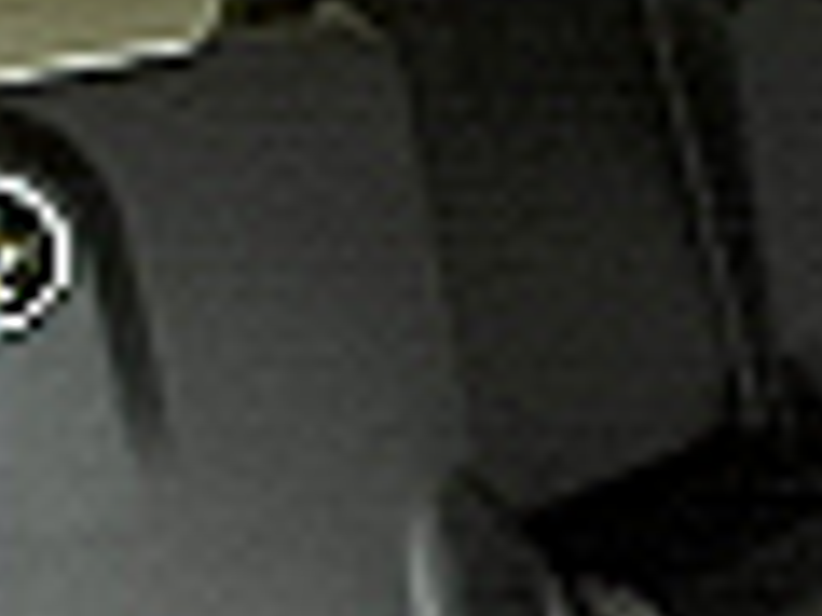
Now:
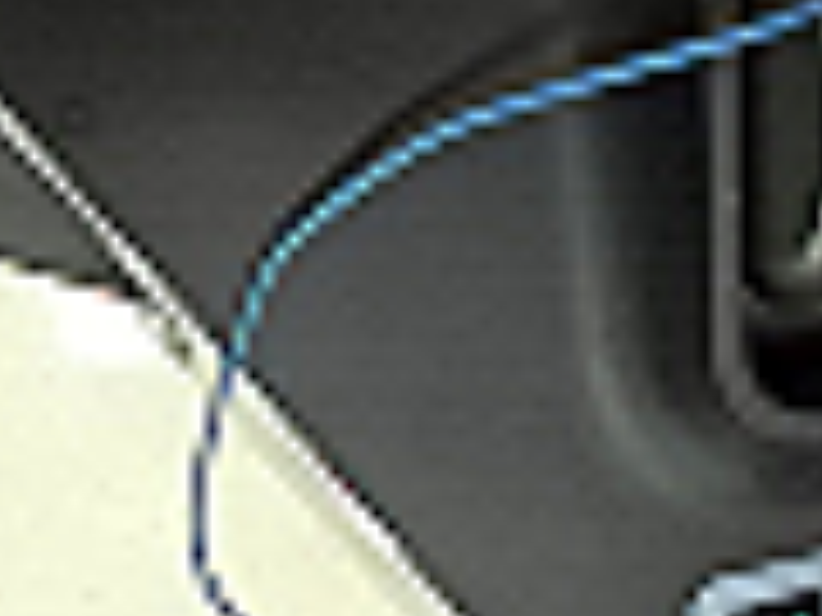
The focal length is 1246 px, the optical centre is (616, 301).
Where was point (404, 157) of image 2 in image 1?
out of view
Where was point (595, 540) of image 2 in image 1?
out of view
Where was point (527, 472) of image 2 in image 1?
out of view
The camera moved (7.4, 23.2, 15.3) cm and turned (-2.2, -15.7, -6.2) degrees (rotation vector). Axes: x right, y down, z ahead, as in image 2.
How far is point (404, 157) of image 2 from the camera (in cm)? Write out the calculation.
Match in image 1: out of view, so can't triangulate
Estimated depth ≈ 36.1 cm
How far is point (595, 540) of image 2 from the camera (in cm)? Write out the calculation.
Match in image 1: out of view, so can't triangulate
Estimated depth ≈ 40.3 cm
